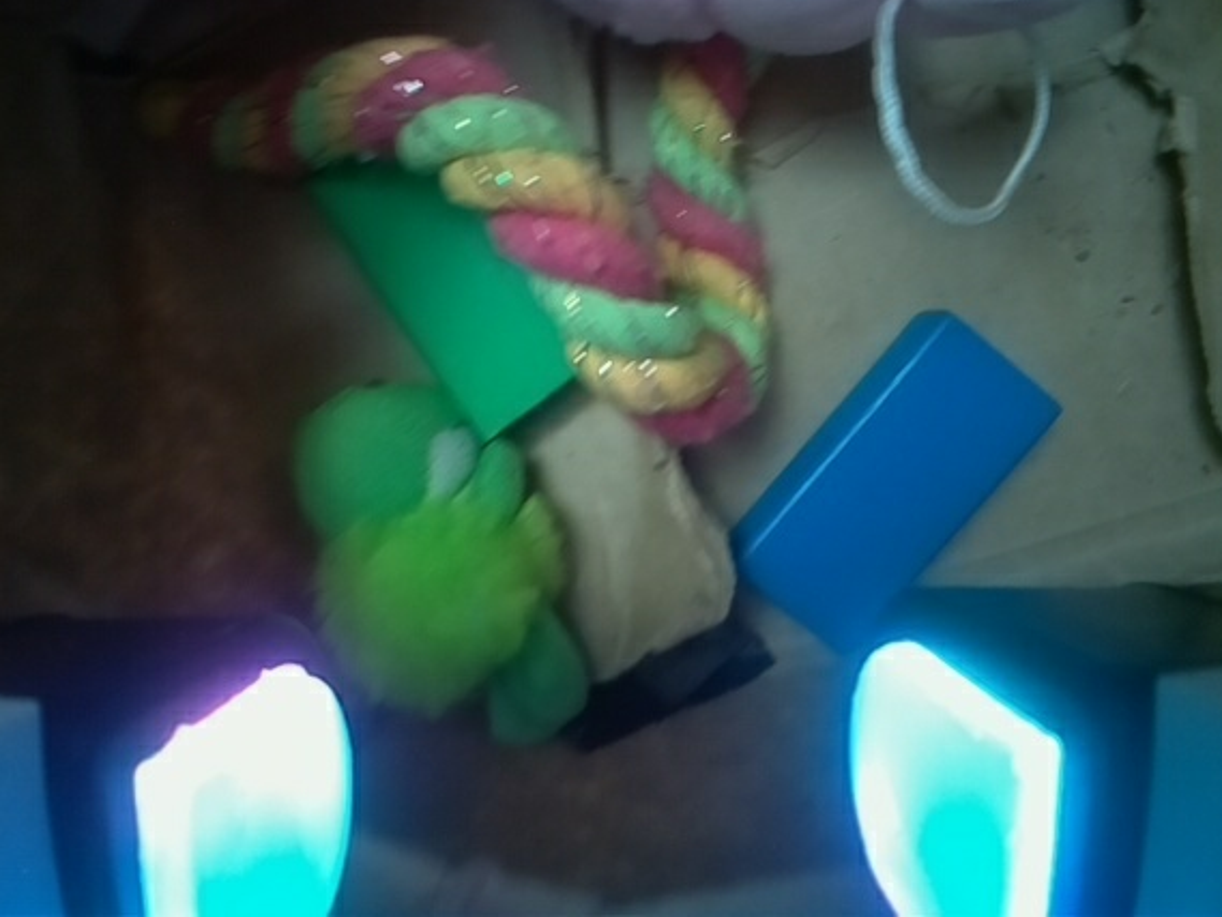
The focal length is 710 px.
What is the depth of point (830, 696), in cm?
14.0
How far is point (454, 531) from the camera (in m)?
0.124
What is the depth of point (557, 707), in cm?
13.5
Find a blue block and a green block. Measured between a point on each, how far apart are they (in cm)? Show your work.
Blue block: pixel (941, 417), depth ~ 13.1 cm
Green block: pixel (464, 306), depth ~ 13.5 cm
Gap in the image plane ~ 9.2 cm
Depth gap = 13.5 - 13.1 = 0.4 cm
Straight-line distance = sqrt(gap in the image plane**2 + depth gap**2) = sqrt(9.2**2 + 0.4**2) = 9.2 cm
